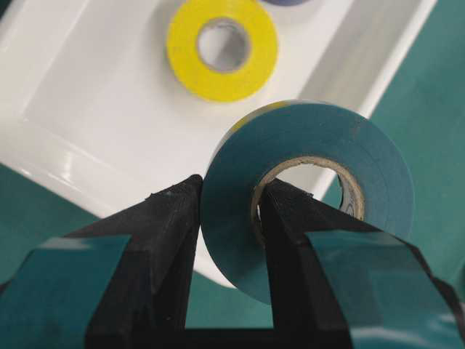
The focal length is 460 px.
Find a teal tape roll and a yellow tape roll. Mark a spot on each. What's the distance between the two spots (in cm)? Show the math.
Teal tape roll: at (285, 131), depth ≈ 13.6 cm
Yellow tape roll: at (212, 83), depth ≈ 30.8 cm
Gap across the image ≈ 5.3 cm
Depth gap = 30.8 - 13.6 = 17.2 cm
Straight-line distance = √(gap across the image² + depth gap²) = √(5.3² + 17.2²) = 18.0 cm
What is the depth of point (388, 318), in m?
0.073
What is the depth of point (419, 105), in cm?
34.9
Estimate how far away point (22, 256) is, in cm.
31.7
